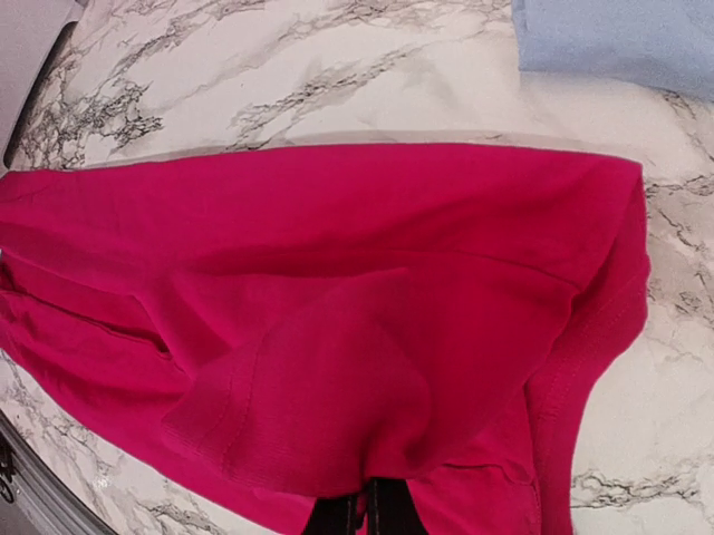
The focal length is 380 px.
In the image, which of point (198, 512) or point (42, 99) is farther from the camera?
point (42, 99)

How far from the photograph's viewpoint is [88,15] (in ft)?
1.191

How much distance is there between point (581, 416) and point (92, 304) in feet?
1.168

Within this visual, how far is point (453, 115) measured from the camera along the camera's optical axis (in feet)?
0.616

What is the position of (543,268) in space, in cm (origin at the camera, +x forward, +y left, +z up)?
(15.9, -8.9, -0.1)

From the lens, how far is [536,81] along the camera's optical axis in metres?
0.172

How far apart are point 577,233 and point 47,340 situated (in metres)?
0.443

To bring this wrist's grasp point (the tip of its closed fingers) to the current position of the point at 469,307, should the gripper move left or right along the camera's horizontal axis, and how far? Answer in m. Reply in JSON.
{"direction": "right", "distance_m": 0.051}

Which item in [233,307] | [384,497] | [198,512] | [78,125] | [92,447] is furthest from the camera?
[78,125]

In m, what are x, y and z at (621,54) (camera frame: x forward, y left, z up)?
(0.131, -0.130, 0.100)

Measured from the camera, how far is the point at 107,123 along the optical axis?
0.299 meters

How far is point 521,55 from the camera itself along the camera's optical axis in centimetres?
15.6

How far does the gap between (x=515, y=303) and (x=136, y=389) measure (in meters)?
0.258

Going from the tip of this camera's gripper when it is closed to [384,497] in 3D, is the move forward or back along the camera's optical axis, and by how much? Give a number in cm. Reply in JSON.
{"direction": "back", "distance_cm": 2.7}

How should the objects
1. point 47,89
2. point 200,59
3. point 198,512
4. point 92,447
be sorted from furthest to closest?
point 47,89 → point 92,447 → point 200,59 → point 198,512

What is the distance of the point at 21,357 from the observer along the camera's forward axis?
31.4 cm

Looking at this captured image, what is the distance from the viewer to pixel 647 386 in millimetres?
143

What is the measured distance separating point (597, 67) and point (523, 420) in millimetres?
173

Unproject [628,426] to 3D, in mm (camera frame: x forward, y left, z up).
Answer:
(144, -139, -80)

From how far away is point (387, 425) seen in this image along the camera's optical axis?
90mm

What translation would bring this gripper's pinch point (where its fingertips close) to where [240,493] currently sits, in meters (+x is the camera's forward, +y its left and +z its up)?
(0.116, 0.070, -0.094)

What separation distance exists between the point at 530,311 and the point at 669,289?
0.259 feet

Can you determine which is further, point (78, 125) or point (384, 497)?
point (78, 125)

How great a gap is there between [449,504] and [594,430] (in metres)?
0.081

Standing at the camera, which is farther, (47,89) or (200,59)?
(47,89)

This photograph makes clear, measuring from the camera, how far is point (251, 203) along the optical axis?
0.722 ft

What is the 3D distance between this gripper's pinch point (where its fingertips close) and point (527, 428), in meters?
0.104
